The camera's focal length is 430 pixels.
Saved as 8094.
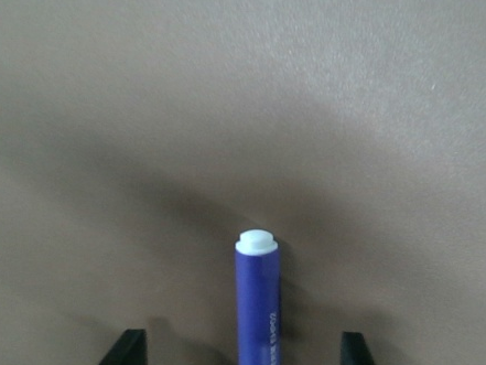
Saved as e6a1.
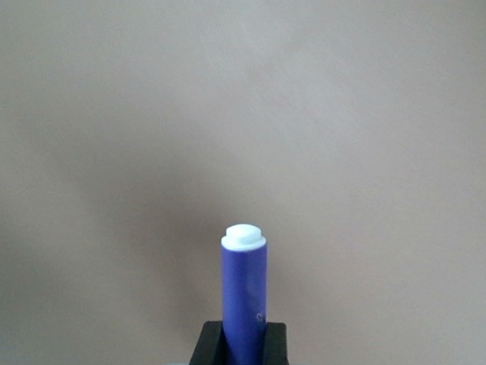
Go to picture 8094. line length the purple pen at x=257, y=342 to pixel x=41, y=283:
0.087 m
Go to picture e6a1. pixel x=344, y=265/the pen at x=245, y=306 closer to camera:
the pen at x=245, y=306
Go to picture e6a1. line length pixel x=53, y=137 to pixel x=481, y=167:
0.352 m
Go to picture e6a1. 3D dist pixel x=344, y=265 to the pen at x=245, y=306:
0.233 m
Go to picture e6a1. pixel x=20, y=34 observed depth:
0.337 m
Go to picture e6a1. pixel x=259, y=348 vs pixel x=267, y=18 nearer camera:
pixel x=259, y=348
